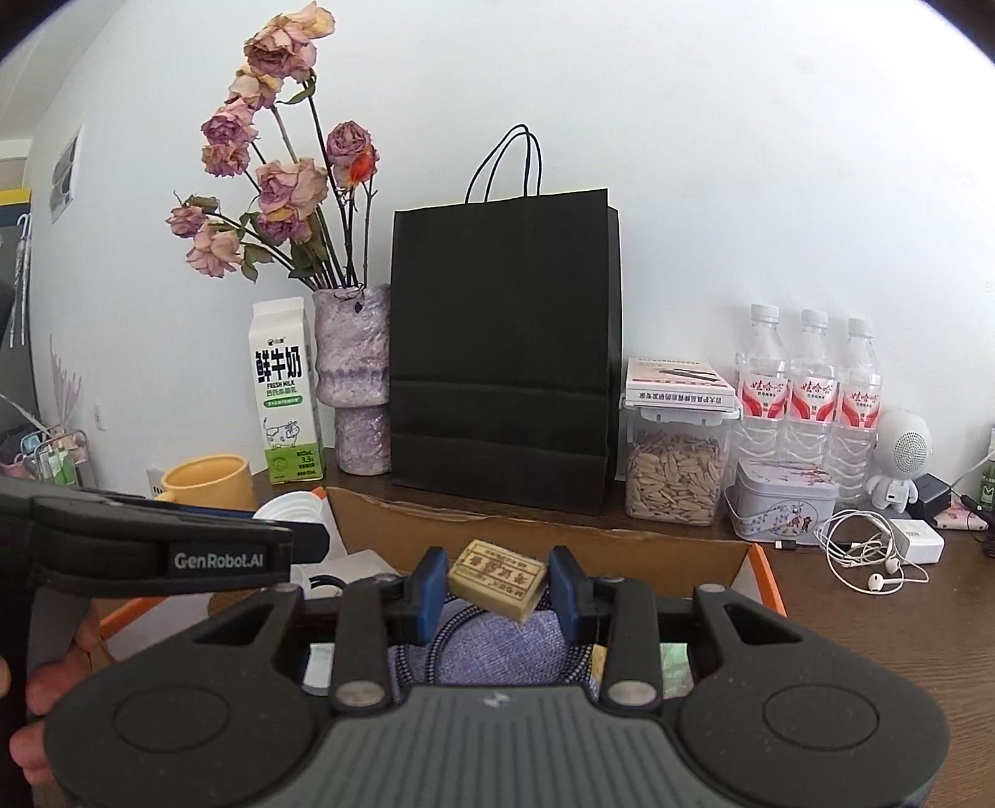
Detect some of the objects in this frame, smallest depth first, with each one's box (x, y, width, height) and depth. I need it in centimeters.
- white earphones: [815, 510, 114, 85]; 32.9 cm
- orange cardboard box: [102, 487, 683, 152]; 34.8 cm
- yellow mug: [156, 454, 102, 58]; 36.1 cm
- book: [624, 359, 114, 52]; 37.0 cm
- white tin box: [729, 460, 110, 84]; 38.4 cm
- plastic water bottle: [824, 319, 58, 184]; 40.7 cm
- clear plastic food container: [626, 405, 113, 121]; 42.4 cm
- plastic water bottle: [780, 309, 58, 156]; 42.5 cm
- plastic water bottle: [729, 305, 60, 169]; 43.2 cm
- black paper bag: [390, 190, 231, 323]; 47.3 cm
- milk carton: [249, 297, 74, 187]; 50.8 cm
- purple ceramic vase: [313, 285, 78, 190]; 51.5 cm

